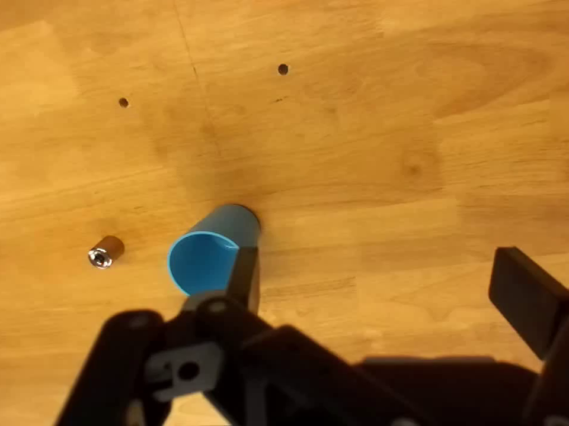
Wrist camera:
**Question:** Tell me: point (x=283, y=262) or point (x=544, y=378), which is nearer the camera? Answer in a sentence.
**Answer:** Point (x=283, y=262) and point (x=544, y=378) differ in depth, and the closer of them is point (x=544, y=378).

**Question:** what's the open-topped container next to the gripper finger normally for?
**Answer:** It's a cup, normally used for holding drinks.

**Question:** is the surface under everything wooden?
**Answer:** Yes, it's a light wood surface with visible grain.

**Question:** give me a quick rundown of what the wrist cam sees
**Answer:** Looking down at a light wood surface with a blue cup near the gripper and a small brown cylinder with a shiny metallic end to its left. There are two small dark holes in the wood farther up. The black gripper fills much of the bottom edge and the right side.

